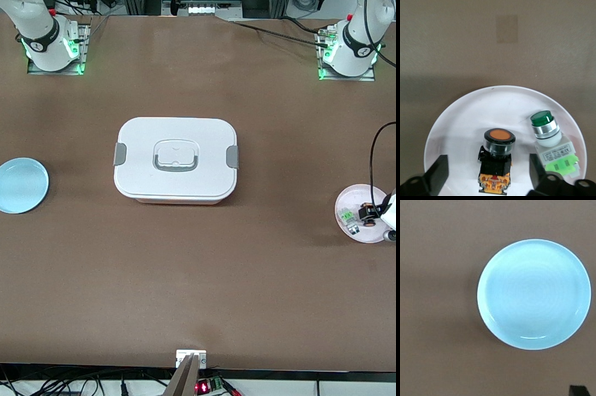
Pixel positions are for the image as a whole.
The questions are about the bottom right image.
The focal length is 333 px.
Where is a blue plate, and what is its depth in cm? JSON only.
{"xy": [534, 294], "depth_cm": 54.9}
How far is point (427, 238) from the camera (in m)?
0.535
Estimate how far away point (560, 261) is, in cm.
54.0
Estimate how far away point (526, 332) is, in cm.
55.7
